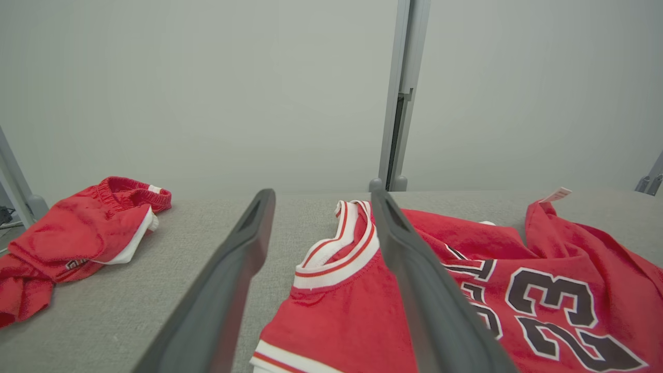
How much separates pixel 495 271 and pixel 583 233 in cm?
12.5

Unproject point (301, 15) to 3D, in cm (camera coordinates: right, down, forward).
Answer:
(-6.0, -37.9, 57.2)

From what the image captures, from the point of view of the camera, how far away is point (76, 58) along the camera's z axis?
1.822 ft

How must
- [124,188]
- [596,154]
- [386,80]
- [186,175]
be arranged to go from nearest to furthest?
[124,188], [386,80], [186,175], [596,154]

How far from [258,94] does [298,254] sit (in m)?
0.481

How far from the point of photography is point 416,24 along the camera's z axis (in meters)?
0.610

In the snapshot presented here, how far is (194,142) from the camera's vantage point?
2.219ft

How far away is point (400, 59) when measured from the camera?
0.638 m

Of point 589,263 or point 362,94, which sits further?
point 362,94

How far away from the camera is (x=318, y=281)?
0.773 ft

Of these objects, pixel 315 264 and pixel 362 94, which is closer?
pixel 315 264

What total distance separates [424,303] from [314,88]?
0.644 metres

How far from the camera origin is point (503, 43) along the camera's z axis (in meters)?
0.639

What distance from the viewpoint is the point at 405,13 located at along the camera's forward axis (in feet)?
1.940

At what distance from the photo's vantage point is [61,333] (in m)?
0.206

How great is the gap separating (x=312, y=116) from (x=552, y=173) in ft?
2.775

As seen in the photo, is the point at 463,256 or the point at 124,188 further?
the point at 124,188

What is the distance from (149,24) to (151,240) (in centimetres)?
51.2

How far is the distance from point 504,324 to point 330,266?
0.501ft

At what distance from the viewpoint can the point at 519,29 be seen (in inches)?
24.61

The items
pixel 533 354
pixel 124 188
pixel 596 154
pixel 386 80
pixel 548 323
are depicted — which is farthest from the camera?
pixel 596 154

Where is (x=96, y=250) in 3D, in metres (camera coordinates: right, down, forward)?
(-0.243, 0.075, 0.256)

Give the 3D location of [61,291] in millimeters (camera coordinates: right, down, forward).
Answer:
(-277, 117, 247)
